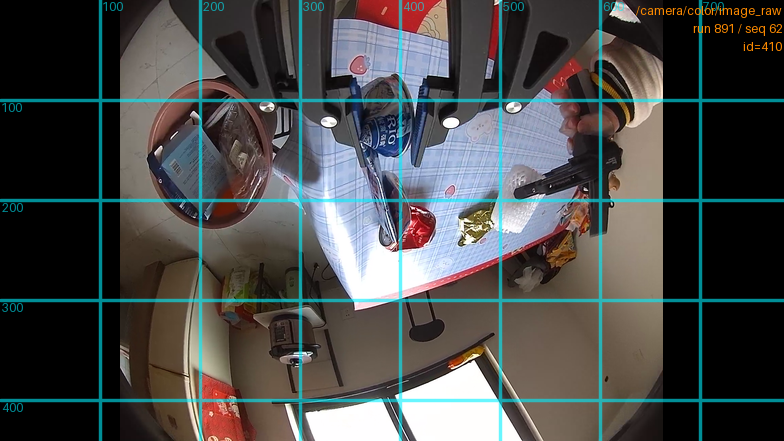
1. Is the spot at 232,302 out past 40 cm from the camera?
yes
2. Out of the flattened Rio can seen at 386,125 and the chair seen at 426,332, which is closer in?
the flattened Rio can
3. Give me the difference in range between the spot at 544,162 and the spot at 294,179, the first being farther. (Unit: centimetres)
21.1 cm
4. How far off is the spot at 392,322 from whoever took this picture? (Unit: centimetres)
129.4 cm
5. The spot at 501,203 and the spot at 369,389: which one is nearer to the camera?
the spot at 501,203
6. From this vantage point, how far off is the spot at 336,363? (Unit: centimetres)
107.1 cm
